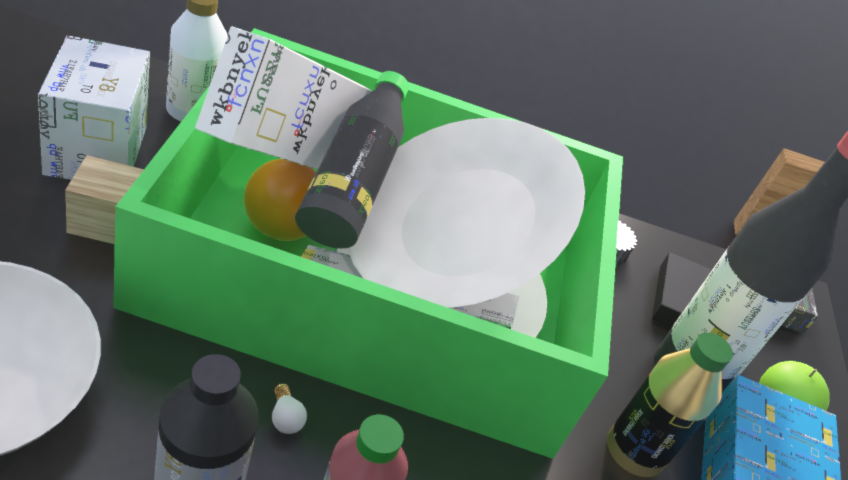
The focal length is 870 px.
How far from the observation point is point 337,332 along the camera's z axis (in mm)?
704

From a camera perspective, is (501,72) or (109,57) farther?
(501,72)

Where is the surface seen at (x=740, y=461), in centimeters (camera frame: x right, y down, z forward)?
(26.2, 18.3, 71.9)

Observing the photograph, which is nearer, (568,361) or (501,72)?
(568,361)

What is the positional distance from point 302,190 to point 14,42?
0.418 metres

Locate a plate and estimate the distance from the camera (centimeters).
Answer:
(471, 212), 77.6 centimeters

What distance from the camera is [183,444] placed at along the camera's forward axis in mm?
552

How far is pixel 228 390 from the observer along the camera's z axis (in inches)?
21.21

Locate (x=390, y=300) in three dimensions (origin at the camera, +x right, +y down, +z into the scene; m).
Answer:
(-0.026, 0.047, 0.668)

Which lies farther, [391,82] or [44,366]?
[391,82]

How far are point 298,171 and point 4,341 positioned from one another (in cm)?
28.5

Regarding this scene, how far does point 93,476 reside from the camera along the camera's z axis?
0.634 m

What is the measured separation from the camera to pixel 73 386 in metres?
0.656

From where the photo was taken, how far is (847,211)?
2.874 metres

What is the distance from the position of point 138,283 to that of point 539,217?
34.1 cm

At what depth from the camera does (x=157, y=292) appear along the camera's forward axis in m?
0.719

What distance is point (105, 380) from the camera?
2.274ft

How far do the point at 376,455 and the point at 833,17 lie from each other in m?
4.158
